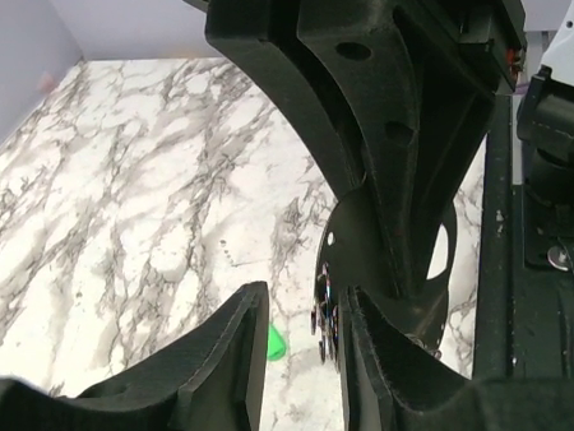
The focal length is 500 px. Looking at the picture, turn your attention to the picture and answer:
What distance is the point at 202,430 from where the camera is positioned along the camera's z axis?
70 mm

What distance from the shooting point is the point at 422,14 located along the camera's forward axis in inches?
4.53

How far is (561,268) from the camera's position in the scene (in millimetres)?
444

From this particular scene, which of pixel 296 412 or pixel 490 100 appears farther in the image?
pixel 296 412

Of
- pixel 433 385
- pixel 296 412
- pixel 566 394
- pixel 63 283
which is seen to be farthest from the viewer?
pixel 63 283

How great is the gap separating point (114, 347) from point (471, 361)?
0.342 m

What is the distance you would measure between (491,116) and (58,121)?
0.779 m

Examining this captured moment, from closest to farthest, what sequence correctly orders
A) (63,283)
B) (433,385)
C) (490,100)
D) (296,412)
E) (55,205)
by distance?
(433,385) < (490,100) < (296,412) < (63,283) < (55,205)

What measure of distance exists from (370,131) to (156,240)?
0.487 m

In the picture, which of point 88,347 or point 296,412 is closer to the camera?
point 296,412

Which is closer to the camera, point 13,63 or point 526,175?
point 526,175

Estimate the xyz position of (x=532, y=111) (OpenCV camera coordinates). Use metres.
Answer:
(0.211, -0.089, 0.415)

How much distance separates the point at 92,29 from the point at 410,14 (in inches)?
36.41

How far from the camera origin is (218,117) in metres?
0.726

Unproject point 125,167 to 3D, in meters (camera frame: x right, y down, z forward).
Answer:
(-0.217, -0.064, 0.697)

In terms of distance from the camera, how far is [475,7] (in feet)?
0.450

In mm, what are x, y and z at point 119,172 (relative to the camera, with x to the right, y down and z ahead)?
(-224, -57, 692)

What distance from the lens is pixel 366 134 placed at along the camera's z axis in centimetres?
14.2

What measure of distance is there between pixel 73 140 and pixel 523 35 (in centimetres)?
72.7

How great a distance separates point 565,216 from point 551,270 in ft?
0.212

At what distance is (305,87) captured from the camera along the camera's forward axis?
0.135m

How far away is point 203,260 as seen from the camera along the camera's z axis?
0.555 m

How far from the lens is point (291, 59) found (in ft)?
0.411
